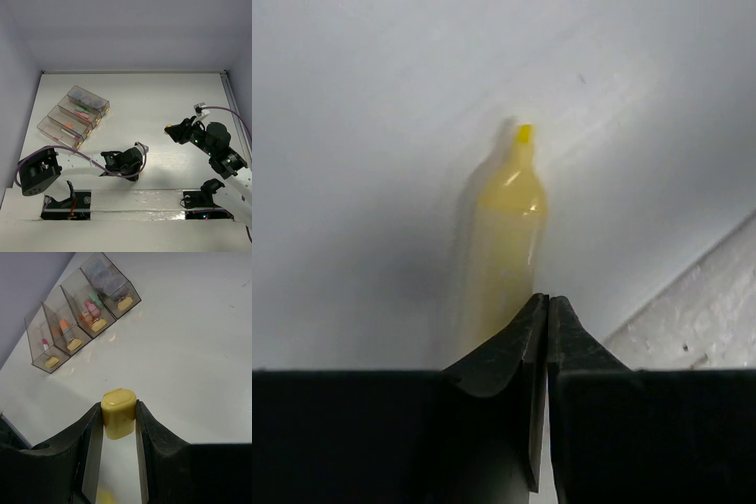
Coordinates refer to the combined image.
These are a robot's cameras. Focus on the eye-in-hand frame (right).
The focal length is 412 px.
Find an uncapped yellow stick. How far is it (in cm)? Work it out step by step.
Pixel: (507, 221)
Opposite edges: (472, 234), (538, 246)
Apparent span = √((538 − 472)² + (246 − 234)²) = 67 px
Actual span ≈ 2.3 cm
Distance = focal length × actual span ÷ apparent span = 412 × 2.3 ÷ 67 = 14.1 cm
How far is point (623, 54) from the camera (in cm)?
13.3
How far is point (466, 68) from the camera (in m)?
0.12
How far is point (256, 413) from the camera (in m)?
0.03
